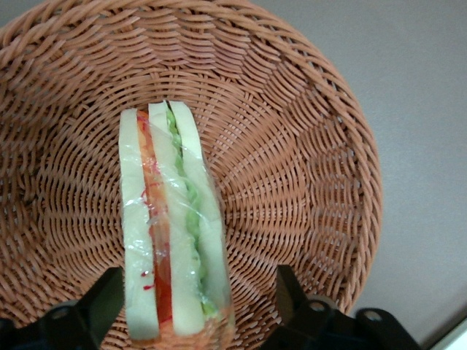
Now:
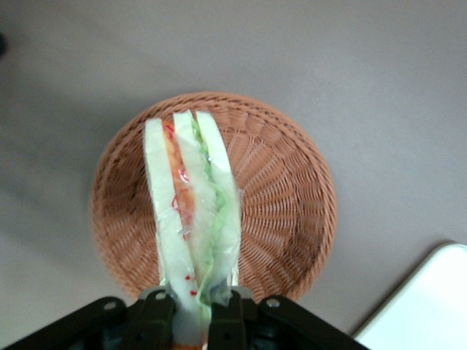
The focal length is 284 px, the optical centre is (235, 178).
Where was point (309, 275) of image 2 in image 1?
hidden
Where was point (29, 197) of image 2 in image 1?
out of view
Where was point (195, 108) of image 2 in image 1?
[152, 12]
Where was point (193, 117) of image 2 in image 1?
moved
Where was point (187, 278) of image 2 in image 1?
moved
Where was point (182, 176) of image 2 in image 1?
moved
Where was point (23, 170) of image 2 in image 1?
out of view
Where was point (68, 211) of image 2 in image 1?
out of view
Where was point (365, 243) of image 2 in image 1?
[398, 279]
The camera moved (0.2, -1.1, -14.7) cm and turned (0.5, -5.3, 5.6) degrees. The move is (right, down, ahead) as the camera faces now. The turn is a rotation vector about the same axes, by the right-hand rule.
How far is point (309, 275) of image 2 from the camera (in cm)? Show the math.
Match in image 1: hidden, so can't triangulate
Depth ~ 34.5 cm
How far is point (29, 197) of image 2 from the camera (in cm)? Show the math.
Match in image 1: out of view, so can't triangulate
Depth ~ 39.0 cm
